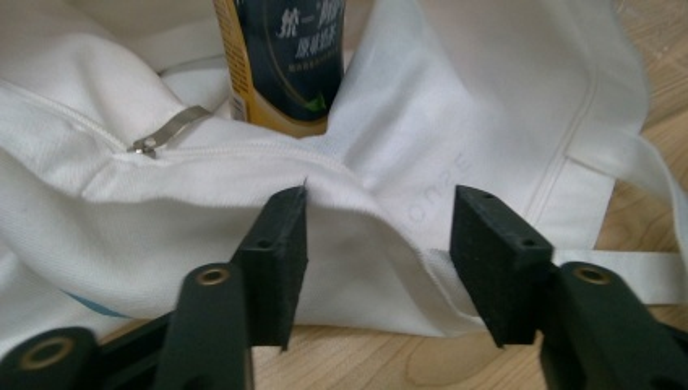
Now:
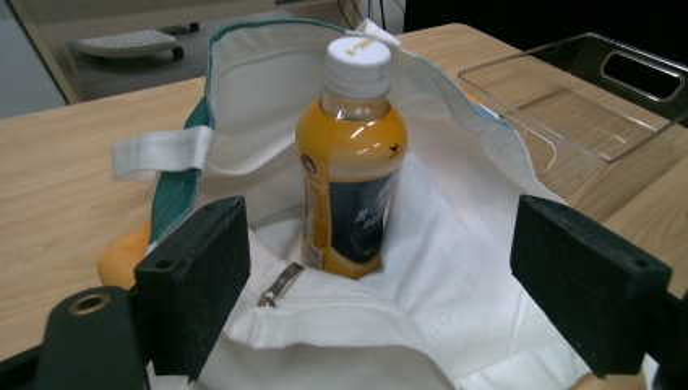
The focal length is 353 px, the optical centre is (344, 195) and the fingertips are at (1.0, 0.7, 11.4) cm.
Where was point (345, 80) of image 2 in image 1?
out of view
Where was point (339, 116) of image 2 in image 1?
out of view
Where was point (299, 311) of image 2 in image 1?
[185, 161]
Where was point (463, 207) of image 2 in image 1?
[469, 68]
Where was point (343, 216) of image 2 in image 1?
[259, 25]
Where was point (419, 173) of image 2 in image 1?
[407, 2]
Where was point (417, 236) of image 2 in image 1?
[387, 89]
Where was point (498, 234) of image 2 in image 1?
[515, 112]
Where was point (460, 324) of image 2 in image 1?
[437, 222]
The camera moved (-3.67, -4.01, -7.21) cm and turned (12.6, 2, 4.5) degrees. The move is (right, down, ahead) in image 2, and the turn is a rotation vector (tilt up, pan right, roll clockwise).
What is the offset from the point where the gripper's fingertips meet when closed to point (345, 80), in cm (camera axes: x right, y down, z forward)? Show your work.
Match in image 1: out of view, so can't triangulate
Depth by eye ≈ 15.4 cm
Right of the camera = (x − centre x) × depth ÷ focal length = (345 − 344) × 15.4 ÷ 353 = 0.0 cm
Down from the camera = (y − centre y) × depth ÷ focal length = (80 − 195) × 15.4 ÷ 353 = -5.0 cm
Offset = (right, down, depth) − fingertips = (0.0, -5.0, 15.4) − (1.0, 0.7, 11.4) = (-1.0, -5.7, 4.0) cm
Would closing now pinch that exact spot? no
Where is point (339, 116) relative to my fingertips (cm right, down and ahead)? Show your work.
Match in image 1: out of view, so can't triangulate
Depth by eye ≈ 16.7 cm
Right of the camera = (x − centre x) × depth ÷ focal length = (339 − 344) × 16.7 ÷ 353 = -0.2 cm
Down from the camera = (y − centre y) × depth ÷ focal length = (116 − 195) × 16.7 ÷ 353 = -3.7 cm
Offset = (right, down, depth) − fingertips = (-0.2, -3.7, 16.7) − (1.0, 0.7, 11.4) = (-1.2, -4.4, 5.3) cm
Would closing now pinch that exact spot? no
